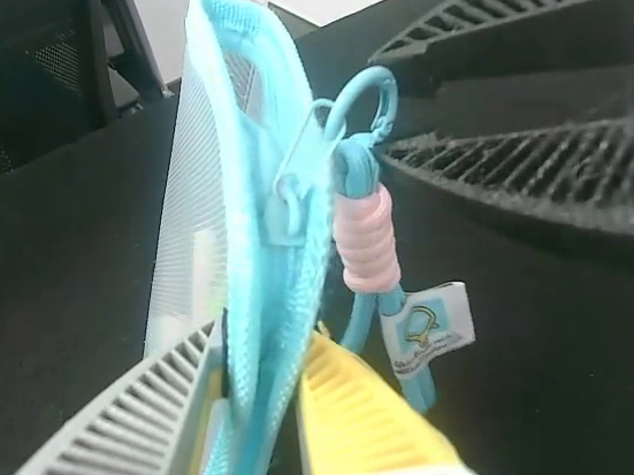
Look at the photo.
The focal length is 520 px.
> Work out how far the spot at pixel 624,196 is from the spot at pixel 491,127. Use centimetres. Don't use digits.
three centimetres
> Between the spot at pixel 488,59 and the spot at pixel 542,105, how far is it in centimetres? Don't use digits.
two centimetres
> Guess how far the spot at pixel 542,105 is from the lens. Use centimetres. Don't use digits.
twelve centimetres
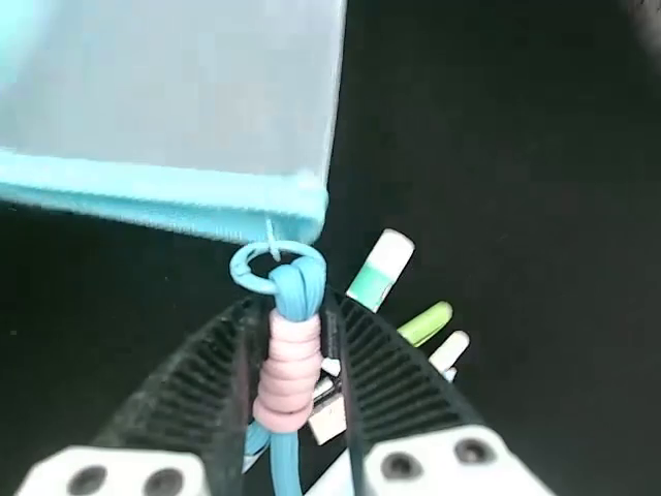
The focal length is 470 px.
> Work out how far the green-capped marker @ 426,323 is from the pouch @ 176,93. Use centimetres. Don't use digits.
eighteen centimetres
> Between the spot at pixel 272,332 and the white pen @ 449,351, how far is it in centimetres? Don't use digits.
eighteen centimetres
> Guess how far the spot at pixel 71,298 is from the lens. Use centimetres. Don't use digits.
twenty-three centimetres
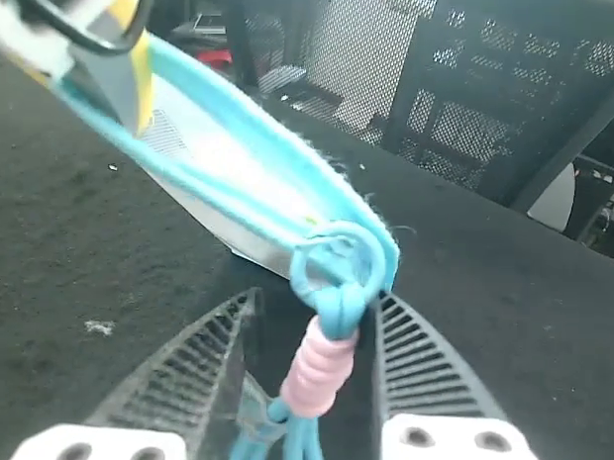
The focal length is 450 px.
> Work out how far the spot at pixel 533,76 is from the spot at pixel 123,103. Use centimetres. Don't use digits.
thirty-nine centimetres
> Between the spot at pixel 338,145 and the spot at pixel 416,6, how far is it in centimetres? Don't use digits.
fifteen centimetres
> Guess how far the spot at pixel 44,326 is from the lens. Use centimetres. Don't use digits.
twenty-five centimetres
